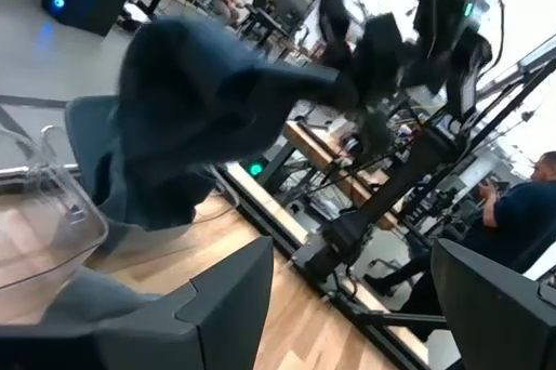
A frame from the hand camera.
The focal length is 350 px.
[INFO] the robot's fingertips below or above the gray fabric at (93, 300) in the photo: above
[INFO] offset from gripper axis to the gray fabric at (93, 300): left: 0.26 meters / down: 0.17 meters
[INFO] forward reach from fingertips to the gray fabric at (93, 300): 0.21 meters
